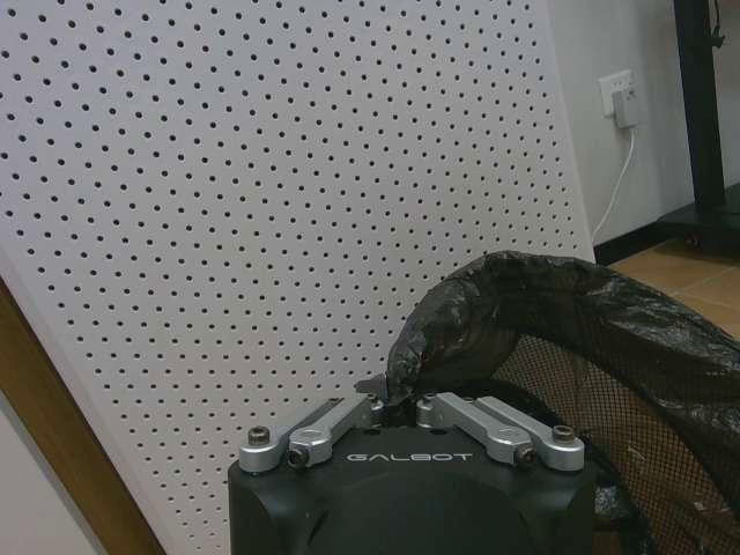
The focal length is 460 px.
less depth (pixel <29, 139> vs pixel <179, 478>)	pixel <29, 139>
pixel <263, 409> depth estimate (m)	0.432
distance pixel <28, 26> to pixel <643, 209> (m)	1.216
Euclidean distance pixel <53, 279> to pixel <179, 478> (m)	0.210
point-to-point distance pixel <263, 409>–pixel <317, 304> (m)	0.113
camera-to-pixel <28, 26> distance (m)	0.329
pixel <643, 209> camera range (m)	1.120
